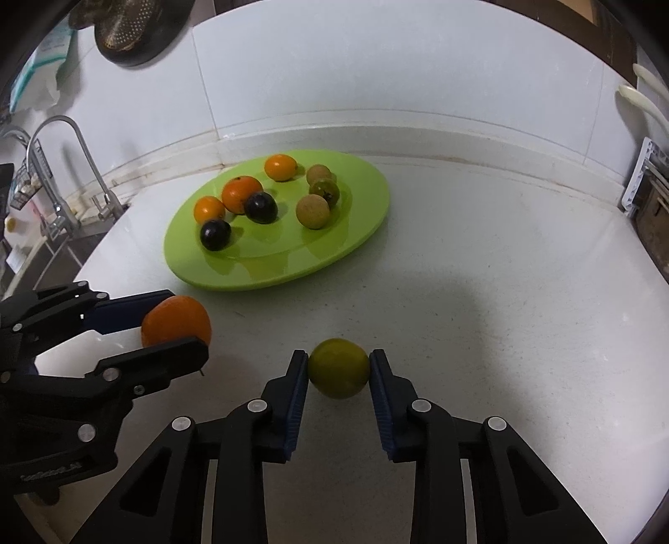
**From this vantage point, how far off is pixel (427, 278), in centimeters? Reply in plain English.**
In this image, the depth of pixel (427, 278) is roughly 17.6 cm.

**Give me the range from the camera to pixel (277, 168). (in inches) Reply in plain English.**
Looking through the camera, pixel (277, 168) is about 9.9 in away.

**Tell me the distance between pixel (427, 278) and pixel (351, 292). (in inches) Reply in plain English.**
Between pixel (427, 278) and pixel (351, 292), the distance is 2.2 in.

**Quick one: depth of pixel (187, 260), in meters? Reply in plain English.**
In camera coordinates, pixel (187, 260) has a depth of 0.189 m.

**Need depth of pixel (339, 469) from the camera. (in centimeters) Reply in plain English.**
The depth of pixel (339, 469) is 10.5 cm.

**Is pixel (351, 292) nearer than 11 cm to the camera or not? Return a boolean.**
False

